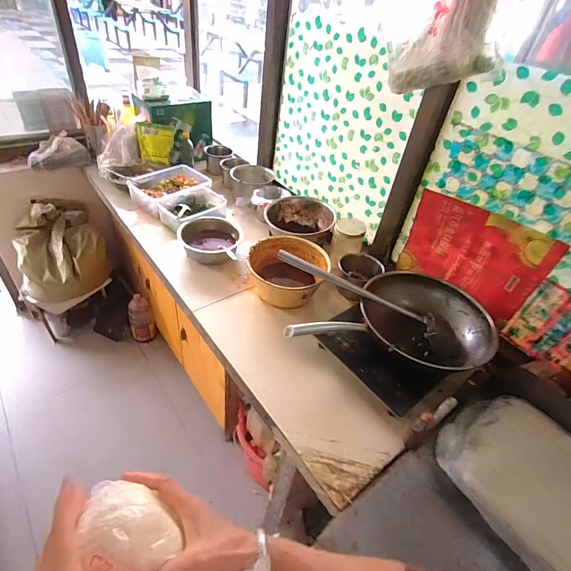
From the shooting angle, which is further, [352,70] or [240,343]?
[352,70]

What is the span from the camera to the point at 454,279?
104.6 cm

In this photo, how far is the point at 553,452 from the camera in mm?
742

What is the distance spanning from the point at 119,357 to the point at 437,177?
1.698m

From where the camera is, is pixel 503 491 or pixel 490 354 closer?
pixel 503 491

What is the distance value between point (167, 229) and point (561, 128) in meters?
1.199

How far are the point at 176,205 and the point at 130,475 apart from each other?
3.673 feet

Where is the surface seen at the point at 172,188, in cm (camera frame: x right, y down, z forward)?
(-48.7, -41.7, 149.8)

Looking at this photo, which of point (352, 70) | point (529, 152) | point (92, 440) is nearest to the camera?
point (529, 152)

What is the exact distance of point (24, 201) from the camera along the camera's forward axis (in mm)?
1638

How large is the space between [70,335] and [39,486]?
704 millimetres

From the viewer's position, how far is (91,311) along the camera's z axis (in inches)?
73.54

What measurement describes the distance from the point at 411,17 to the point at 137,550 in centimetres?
119.3

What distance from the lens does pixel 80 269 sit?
162.7 cm

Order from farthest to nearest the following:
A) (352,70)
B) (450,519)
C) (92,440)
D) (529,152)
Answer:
(92,440)
(352,70)
(529,152)
(450,519)

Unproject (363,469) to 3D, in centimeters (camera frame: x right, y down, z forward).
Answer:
(16.2, 38.1, 73.3)

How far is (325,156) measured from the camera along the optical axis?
130.6 centimetres

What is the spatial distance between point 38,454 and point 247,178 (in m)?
1.491

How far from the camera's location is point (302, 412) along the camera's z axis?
825mm

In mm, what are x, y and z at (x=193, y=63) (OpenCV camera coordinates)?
(-489, -1176, 1841)

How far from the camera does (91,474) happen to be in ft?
4.917

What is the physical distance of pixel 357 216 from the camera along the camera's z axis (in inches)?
50.34

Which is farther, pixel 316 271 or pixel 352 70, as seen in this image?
pixel 352 70
